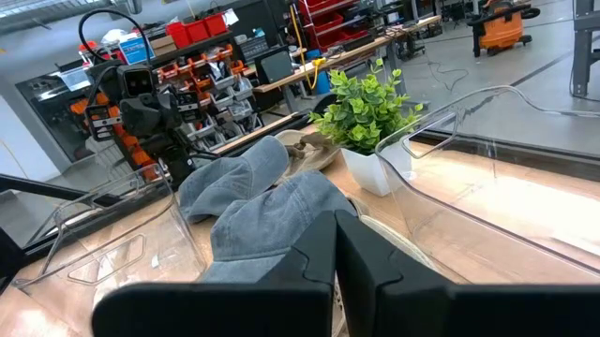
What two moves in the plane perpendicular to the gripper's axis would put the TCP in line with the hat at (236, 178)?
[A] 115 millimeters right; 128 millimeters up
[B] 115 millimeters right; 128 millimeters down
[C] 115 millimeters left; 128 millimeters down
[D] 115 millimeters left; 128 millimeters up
C

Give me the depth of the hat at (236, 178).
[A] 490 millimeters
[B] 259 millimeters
A

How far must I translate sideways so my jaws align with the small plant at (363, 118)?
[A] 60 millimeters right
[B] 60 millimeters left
A

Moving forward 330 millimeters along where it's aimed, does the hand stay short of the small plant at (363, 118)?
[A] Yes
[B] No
B

